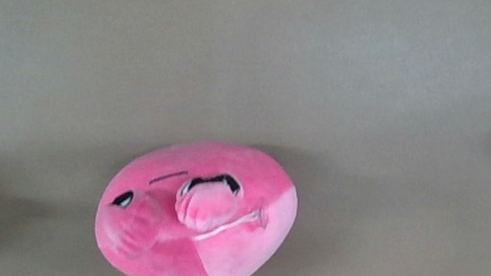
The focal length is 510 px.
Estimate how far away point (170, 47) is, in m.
0.52
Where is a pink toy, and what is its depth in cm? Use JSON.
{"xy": [190, 220], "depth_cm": 37.1}
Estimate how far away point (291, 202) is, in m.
0.49
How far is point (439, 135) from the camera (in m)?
0.54
